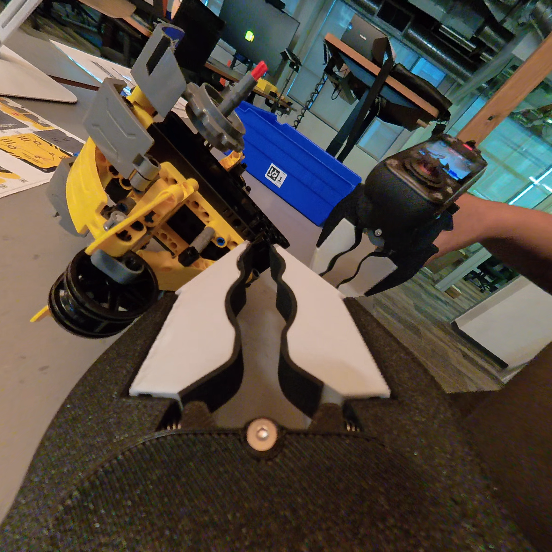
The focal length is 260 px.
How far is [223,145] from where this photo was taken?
0.125 m

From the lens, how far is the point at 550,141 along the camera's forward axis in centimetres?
445.9

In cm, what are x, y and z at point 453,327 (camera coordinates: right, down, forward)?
(194.8, 55.9, 293.0)

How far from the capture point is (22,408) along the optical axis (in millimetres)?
116

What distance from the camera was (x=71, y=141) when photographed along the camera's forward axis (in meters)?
0.280

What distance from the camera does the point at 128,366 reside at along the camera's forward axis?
69 mm

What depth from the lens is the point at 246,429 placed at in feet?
0.183

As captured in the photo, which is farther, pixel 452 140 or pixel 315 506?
pixel 452 140

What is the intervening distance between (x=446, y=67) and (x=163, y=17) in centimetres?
646.7

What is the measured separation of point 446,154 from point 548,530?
223mm

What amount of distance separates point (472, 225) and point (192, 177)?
26.7 cm

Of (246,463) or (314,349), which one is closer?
(246,463)

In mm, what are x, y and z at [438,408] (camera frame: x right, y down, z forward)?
(38, 31, 63)

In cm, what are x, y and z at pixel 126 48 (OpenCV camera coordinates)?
(-96.1, -145.0, 157.3)

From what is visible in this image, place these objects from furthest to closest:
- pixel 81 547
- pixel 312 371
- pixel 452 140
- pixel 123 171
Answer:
pixel 452 140
pixel 123 171
pixel 312 371
pixel 81 547

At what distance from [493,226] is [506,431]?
7.19 inches

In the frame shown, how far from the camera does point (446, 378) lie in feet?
6.568

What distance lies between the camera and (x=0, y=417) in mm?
110

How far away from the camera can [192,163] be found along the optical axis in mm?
136

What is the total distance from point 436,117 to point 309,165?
4.516 feet

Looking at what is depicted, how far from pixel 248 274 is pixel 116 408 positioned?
7.9 centimetres

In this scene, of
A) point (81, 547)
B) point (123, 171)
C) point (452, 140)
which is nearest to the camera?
point (81, 547)

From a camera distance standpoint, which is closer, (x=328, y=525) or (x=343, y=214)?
(x=328, y=525)
